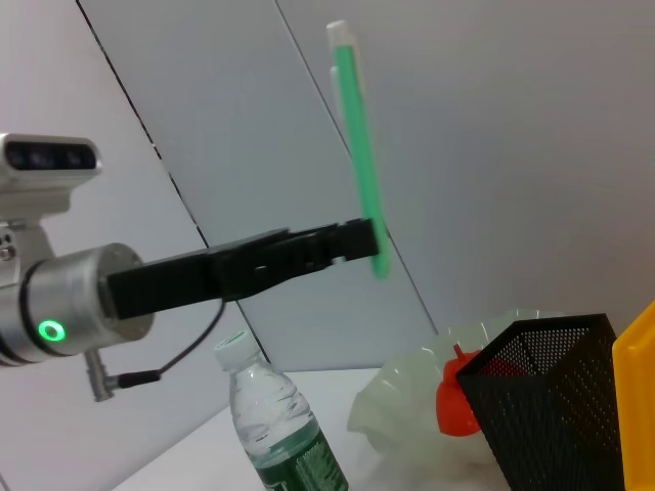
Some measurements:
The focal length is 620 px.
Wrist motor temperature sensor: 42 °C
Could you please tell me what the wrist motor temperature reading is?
The wrist motor temperature reading is 42 °C.

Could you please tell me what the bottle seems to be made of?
Clear plastic

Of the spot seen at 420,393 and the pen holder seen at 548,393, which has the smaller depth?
The pen holder is closer.

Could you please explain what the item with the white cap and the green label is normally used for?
It is normally used for holding water or another drink.

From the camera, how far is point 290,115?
I'd estimate 723 mm.

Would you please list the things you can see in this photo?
I can see a robot arm with a gripper holding a green and white stick-like object, a bottle with a green label, a black mesh container, a red object, a crumpled translucent bag and part of a yellow object.

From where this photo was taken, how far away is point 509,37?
Its depth is about 499 mm.

